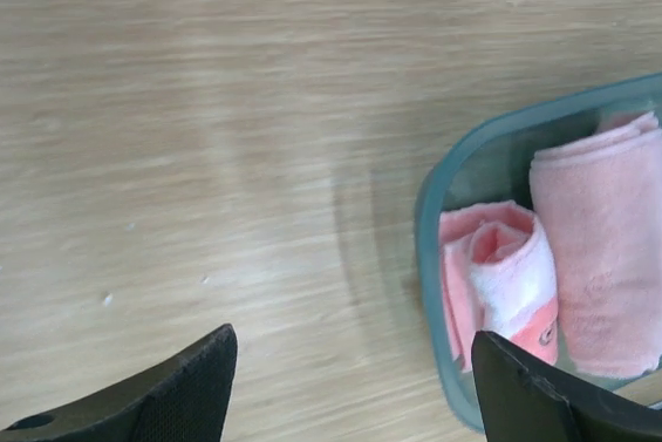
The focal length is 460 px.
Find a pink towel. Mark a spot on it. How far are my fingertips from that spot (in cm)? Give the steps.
Where the fingertips would meet: pixel (358, 338), depth: about 14.9 cm
Pink towel: pixel (600, 199), depth: about 32.4 cm
Forward = object depth - fingertip depth = 32.4 - 14.9 = 17.5 cm
Right of the fingertips: about 16.8 cm
Down from the fingertips: about -7.6 cm
Straight-line distance = sqrt(forward^2 + right^2 + down^2) = sqrt(17.5^2 + 16.8^2 + (-7.6)^2) = 25.4 cm
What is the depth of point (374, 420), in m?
0.42
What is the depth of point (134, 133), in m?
0.28
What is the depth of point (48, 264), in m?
0.29
